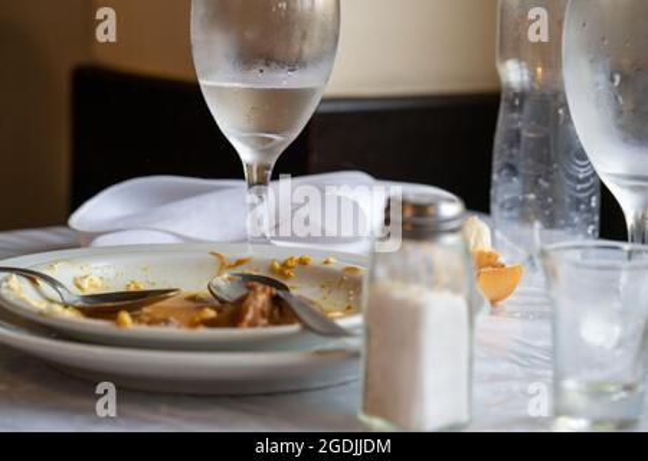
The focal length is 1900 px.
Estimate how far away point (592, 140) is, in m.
1.117
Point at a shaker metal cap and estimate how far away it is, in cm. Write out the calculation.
Position in the image: (431, 212)
Opposite edges: (389, 205), (464, 213)
Apparent span = √((464 - 389)² + (213 - 205)²) = 75 px
Actual span ≈ 3.5 cm
Depth = focal length × actual span / apparent span = 1900 × 3.5 / 75 = 88.7 cm
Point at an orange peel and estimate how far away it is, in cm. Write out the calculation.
Position in the image: (500, 281)
Opposite edges: (480, 288), (523, 272)
Apparent span = √((523 - 480)² + (288 - 272)²) = 46 px
Actual span ≈ 2.8 cm
Depth = focal length × actual span / apparent span = 1900 × 2.8 / 46 = 115.7 cm
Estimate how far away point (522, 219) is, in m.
1.539
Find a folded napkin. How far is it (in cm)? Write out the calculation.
Position in the image: (228, 212)
Opposite edges: (72, 215), (441, 192)
Apparent span = √((441 - 72)² + (215 - 192)²) = 370 px
Actual span ≈ 26.9 cm
Depth = focal length × actual span / apparent span = 1900 × 26.9 / 370 = 138.1 cm
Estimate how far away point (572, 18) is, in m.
1.113
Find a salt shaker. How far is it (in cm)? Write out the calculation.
Position in the image: (421, 321)
Opposite edges: (409, 428), (432, 195)
Apparent span = √((432 - 409)² + (428 - 195)²) = 234 px
Actual span ≈ 10.9 cm
Depth = focal length × actual span / apparent span = 1900 × 10.9 / 234 = 88.5 cm
